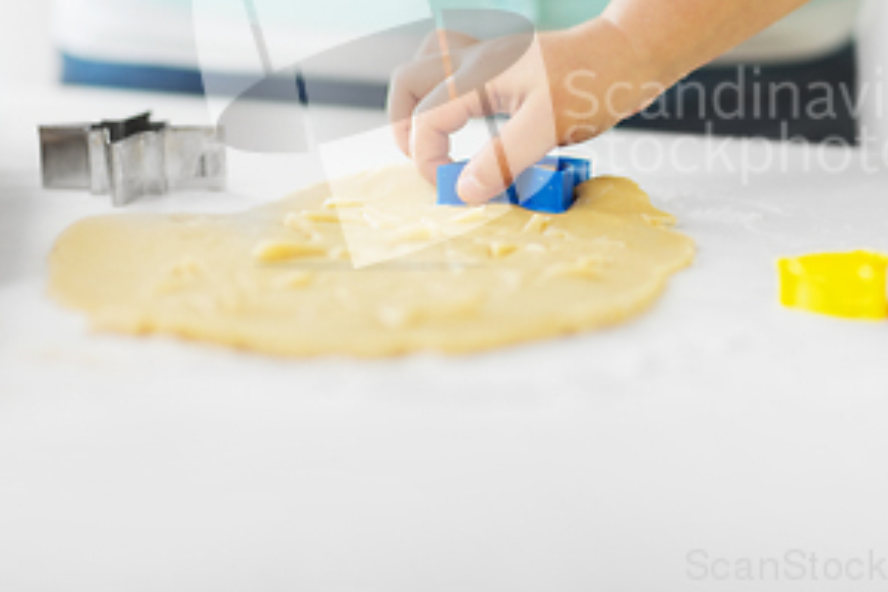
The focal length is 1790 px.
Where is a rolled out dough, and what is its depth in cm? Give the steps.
Position in the image: (379, 300)
Edge pixels: (50, 282), (691, 257)
Apparent size = √((691 - 50)² + (282 - 257)²) = 641 px
True size ≈ 25.0 cm
Depth = focal length · true size / apparent size = 1790 · 25.0 / 641 = 69.8 cm
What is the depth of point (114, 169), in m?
0.789
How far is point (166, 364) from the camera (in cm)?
62.6
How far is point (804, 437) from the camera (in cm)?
58.8
